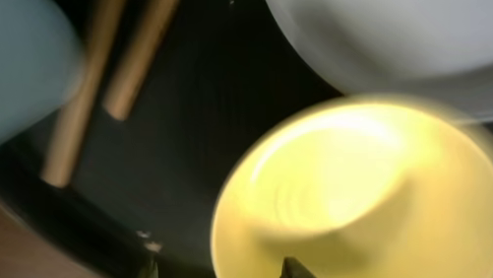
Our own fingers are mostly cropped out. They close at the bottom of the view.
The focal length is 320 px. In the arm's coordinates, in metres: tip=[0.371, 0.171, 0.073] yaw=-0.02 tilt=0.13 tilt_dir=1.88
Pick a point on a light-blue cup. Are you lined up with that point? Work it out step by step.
Light-blue cup: at (20, 85)
Where the gripper would land: (222, 176)
Gap right in the picture ≈ -0.071 m
Gap up in the picture ≈ 0.052 m
Picture right, in the arm's axes = (cos(yaw), sin(yaw)) = (cos(-0.02), sin(-0.02)) = (1.000, -0.020)
Picture up, in the arm's axes = (-sin(yaw), cos(yaw)) = (0.020, 1.000)
Move = gap right × picture right + gap up × picture up = -0.071 × (1.000, -0.020) + 0.052 × (0.020, 1.000) = (-0.070, 0.053) m
Goal = tip + move = (0.371, 0.171) + (-0.070, 0.053) = (0.301, 0.224) m
Length of the move = √((-0.070)² + 0.053²) = 0.088 m
Lined up (within 0.02 m)? 0.088 ≥ 0.02, so no
